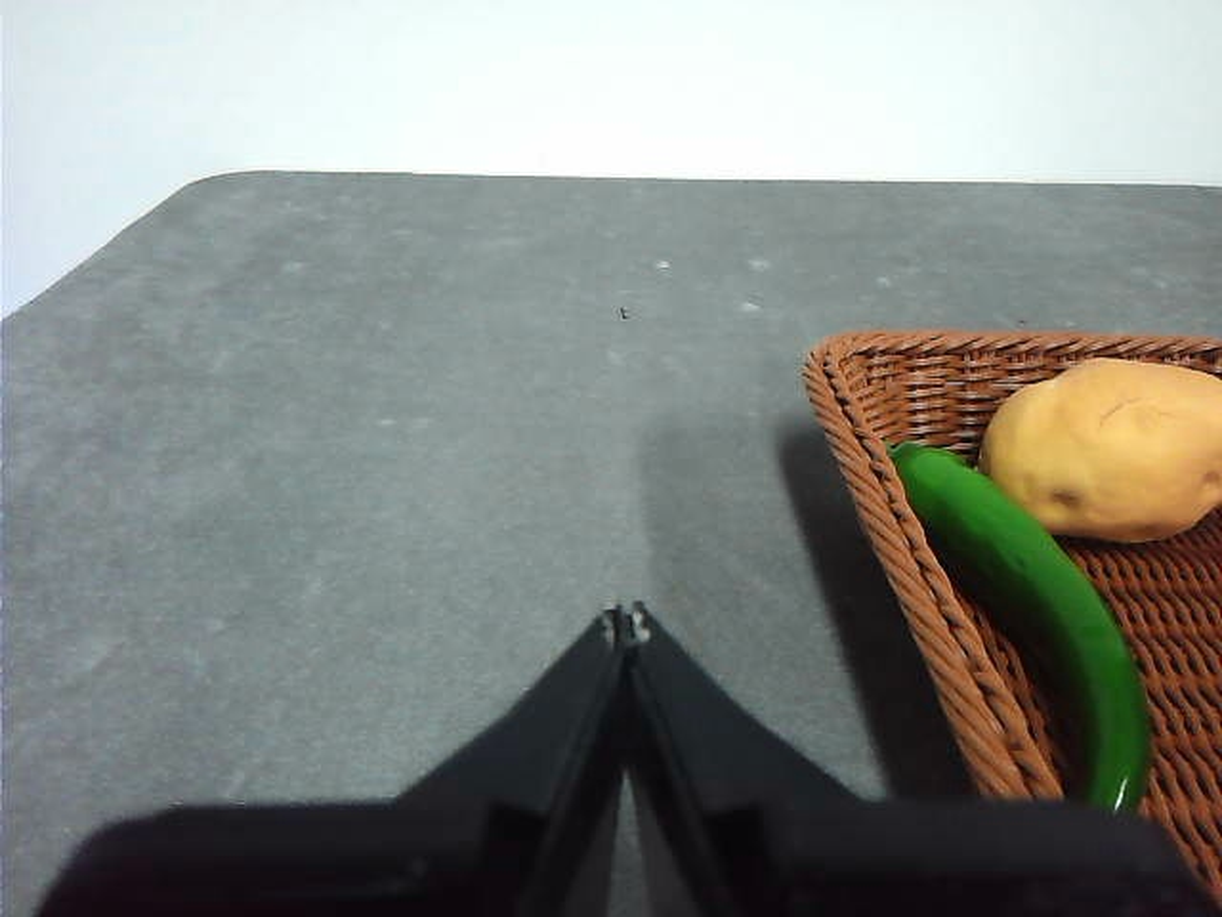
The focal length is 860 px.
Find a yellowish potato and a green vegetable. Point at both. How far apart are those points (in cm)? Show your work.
Yellowish potato: at (1110, 447), depth ~ 28.2 cm
Green vegetable: at (1007, 562), depth ~ 26.8 cm
Gap in the image plane ~ 5.3 cm
Depth gap = 28.2 - 26.8 = 1.4 cm
Straight-line distance = sqrt(gap in the image plane**2 + depth gap**2) = sqrt(5.3**2 + 1.4**2) = 5.5 cm
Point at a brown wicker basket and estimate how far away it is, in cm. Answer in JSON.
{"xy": [881, 386], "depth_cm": 34.6}
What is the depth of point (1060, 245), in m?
0.612
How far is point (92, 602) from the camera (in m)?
0.297
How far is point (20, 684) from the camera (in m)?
0.267
